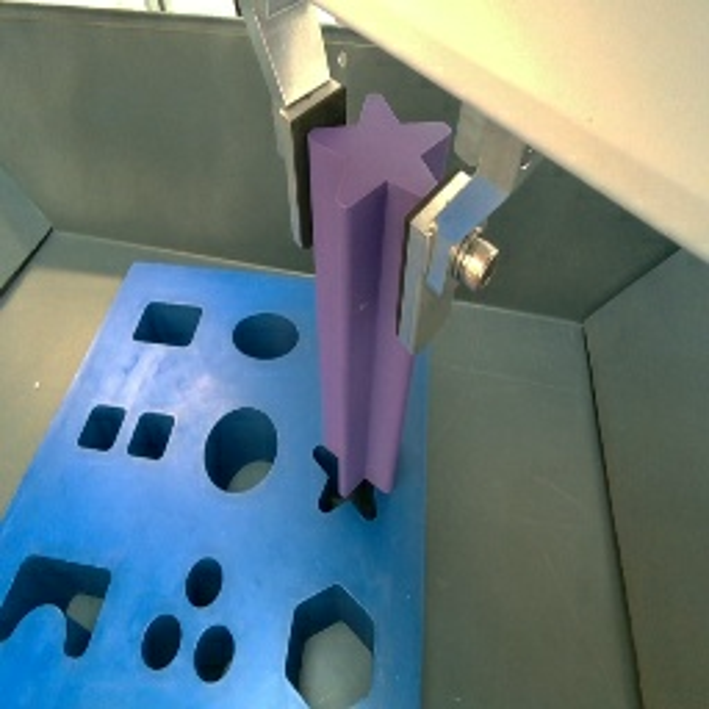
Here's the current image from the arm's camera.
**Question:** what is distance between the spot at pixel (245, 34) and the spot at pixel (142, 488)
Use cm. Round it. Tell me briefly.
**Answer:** I get 24 cm.

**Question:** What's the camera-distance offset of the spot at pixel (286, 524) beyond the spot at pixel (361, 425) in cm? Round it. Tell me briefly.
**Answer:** It's 4 cm deeper.

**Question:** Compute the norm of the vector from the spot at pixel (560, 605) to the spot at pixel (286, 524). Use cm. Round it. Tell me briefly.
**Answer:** Best guess: 17 cm.

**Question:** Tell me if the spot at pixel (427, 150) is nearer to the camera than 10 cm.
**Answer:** Nope.

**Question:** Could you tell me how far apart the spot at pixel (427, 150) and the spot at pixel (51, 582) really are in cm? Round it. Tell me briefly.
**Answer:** I'd say 26 cm.

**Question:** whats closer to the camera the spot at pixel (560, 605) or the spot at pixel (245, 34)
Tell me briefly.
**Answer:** The closer one is the spot at pixel (560, 605).

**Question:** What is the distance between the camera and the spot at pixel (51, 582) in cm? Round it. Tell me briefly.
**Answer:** That's 24 cm.

